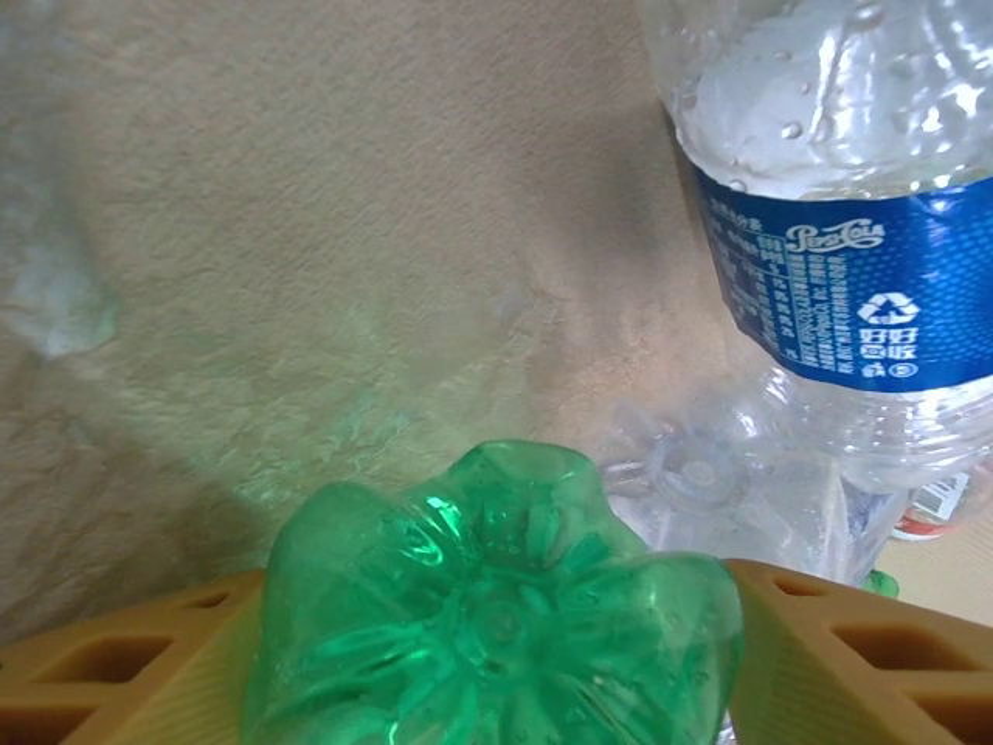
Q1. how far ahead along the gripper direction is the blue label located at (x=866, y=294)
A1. roughly 0.4 in

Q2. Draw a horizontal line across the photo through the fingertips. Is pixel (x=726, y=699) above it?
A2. no

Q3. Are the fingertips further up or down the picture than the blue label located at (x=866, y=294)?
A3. down

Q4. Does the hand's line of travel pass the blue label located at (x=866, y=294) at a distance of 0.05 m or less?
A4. no

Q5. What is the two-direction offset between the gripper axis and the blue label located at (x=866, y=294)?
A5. 2.0 in to the right, then 1.8 in up

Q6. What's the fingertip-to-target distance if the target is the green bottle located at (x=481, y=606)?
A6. roughly 0.9 in

